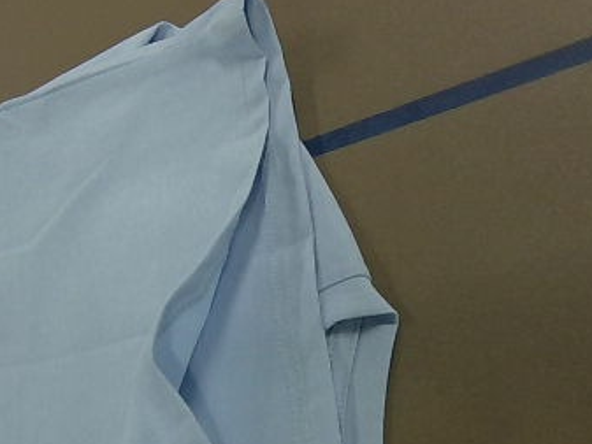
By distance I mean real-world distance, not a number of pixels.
**Question:** The spot at pixel column 468, row 185 to the spot at pixel column 241, row 385, how far?
**Answer:** 11.7 cm

**Question:** Depth reading at the spot at pixel column 220, row 7?
**Answer:** 39.2 cm

**Question:** closer one? the spot at pixel column 85, row 358 / the spot at pixel column 540, row 262
**Answer:** The spot at pixel column 540, row 262

**Question:** How far off is the spot at pixel column 408, row 288 from whoever took this picture?
**Answer:** 30.4 cm

